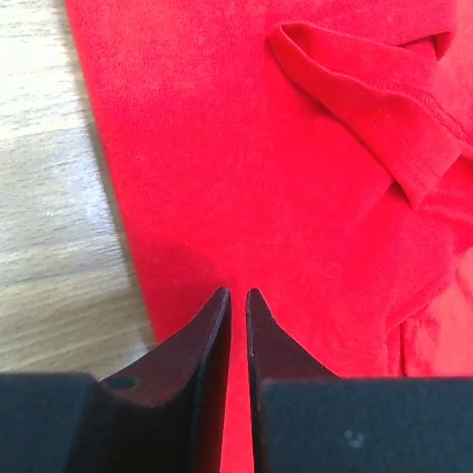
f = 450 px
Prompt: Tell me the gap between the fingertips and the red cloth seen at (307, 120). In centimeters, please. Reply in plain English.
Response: The red cloth seen at (307, 120) lies roughly 8.6 centimeters from the fingertips.

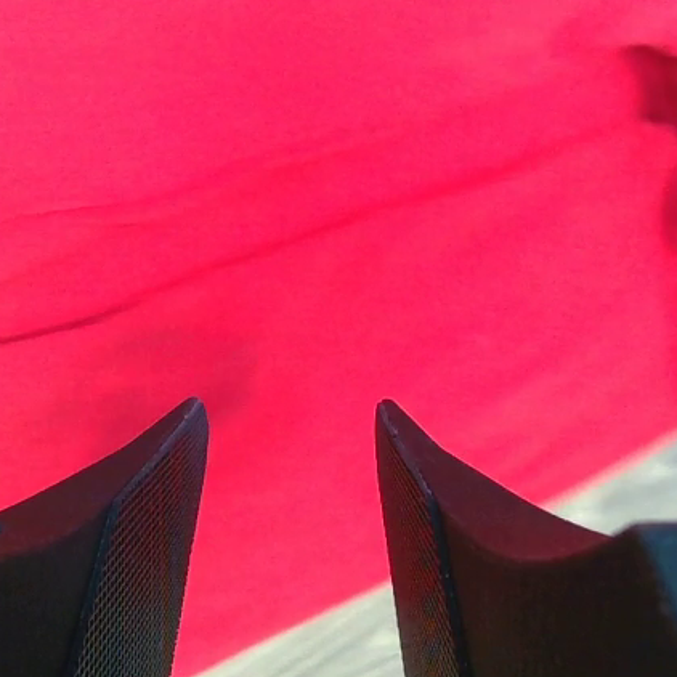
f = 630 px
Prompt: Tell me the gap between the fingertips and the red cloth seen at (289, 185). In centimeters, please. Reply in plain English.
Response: The red cloth seen at (289, 185) lies roughly 6.1 centimeters from the fingertips.

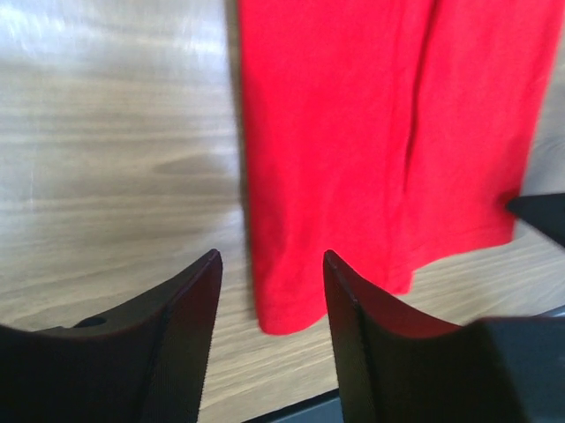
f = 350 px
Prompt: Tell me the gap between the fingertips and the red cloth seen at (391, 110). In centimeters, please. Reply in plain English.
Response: The red cloth seen at (391, 110) lies roughly 11.5 centimeters from the fingertips.

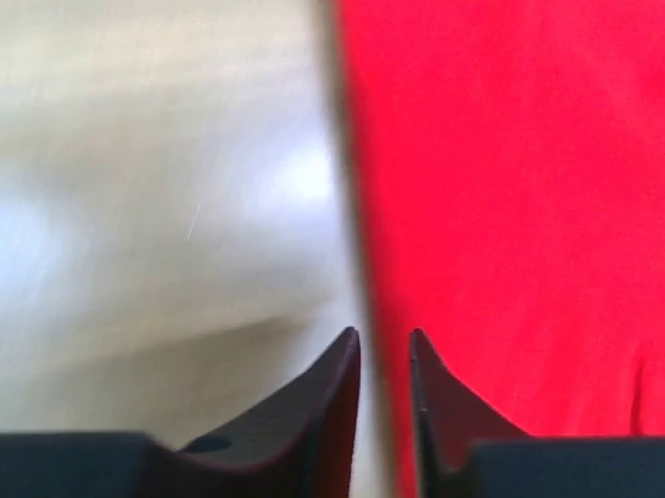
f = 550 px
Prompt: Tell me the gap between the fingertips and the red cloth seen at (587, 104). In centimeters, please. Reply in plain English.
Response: The red cloth seen at (587, 104) lies roughly 12.3 centimeters from the fingertips.

